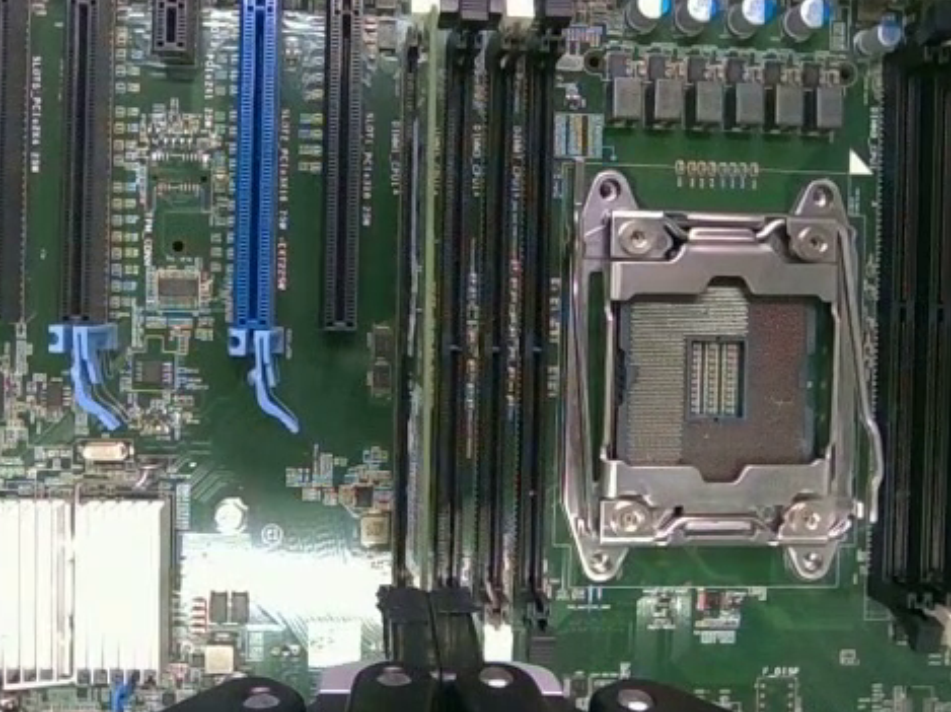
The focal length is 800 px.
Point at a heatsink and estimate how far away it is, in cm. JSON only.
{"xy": [69, 577], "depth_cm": 18.8}
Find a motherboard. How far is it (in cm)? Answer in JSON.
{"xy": [317, 216], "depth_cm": 19.8}
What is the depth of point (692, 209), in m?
0.20
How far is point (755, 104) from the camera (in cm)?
20.0
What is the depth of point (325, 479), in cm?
19.9
